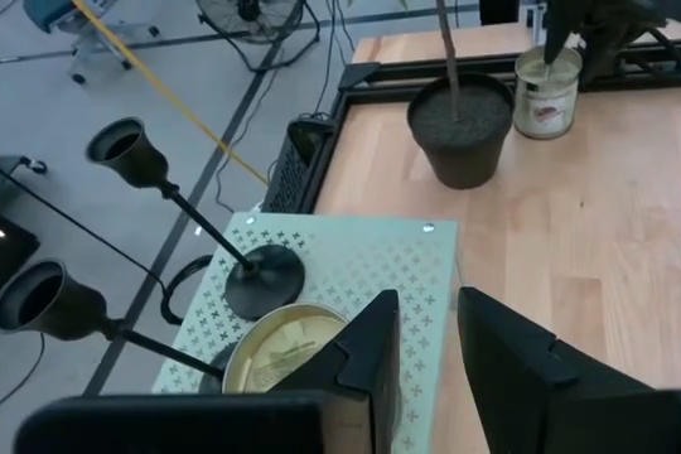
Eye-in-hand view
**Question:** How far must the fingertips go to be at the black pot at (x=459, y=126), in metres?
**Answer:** Around 0.376 metres, I'd say.

